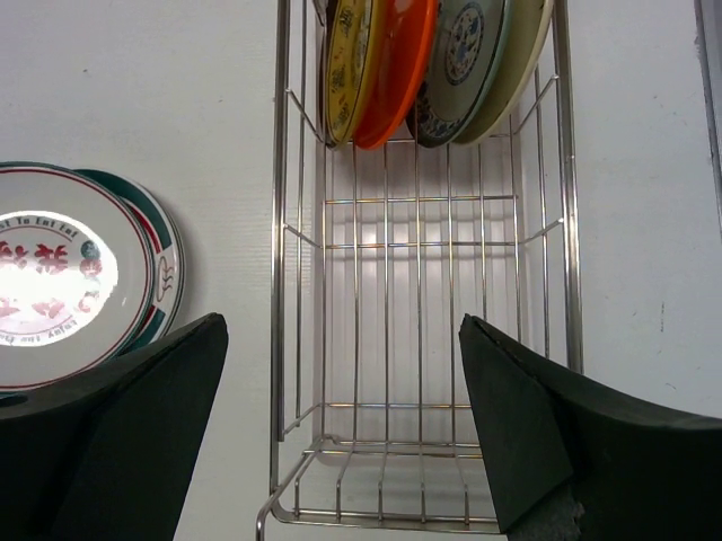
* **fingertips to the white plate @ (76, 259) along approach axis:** 19.0 cm
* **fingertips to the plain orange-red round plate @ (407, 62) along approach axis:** 19.3 cm
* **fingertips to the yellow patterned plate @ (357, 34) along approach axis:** 27.4 cm
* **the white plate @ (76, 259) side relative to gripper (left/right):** left
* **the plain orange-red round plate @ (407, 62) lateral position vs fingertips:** right by 3.4 cm
